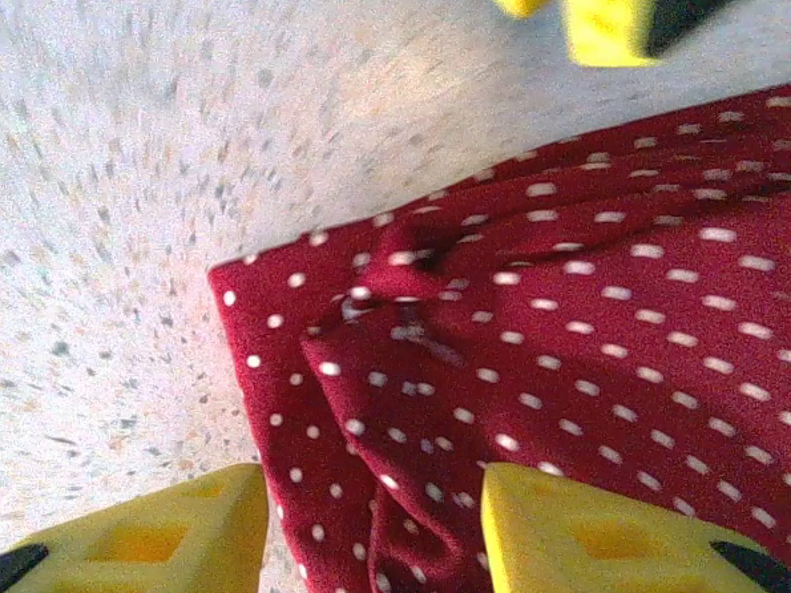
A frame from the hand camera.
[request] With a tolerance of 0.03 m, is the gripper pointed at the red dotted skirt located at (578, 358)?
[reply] no
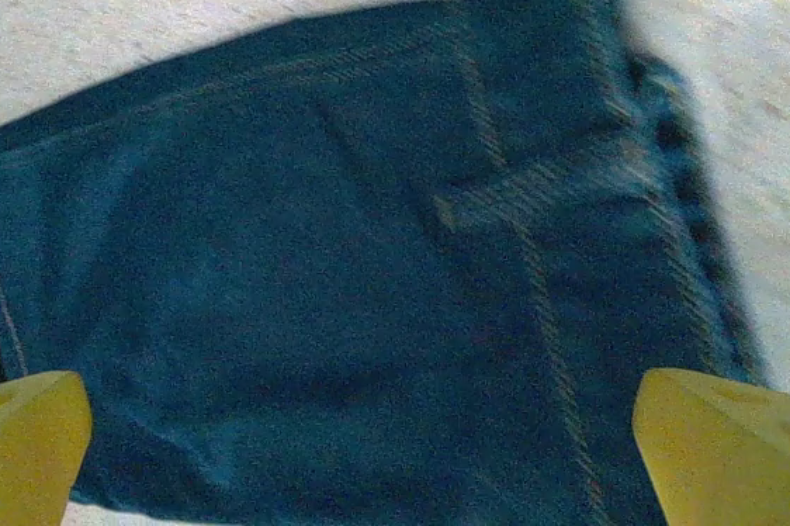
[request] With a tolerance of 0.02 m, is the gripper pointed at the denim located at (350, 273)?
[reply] no
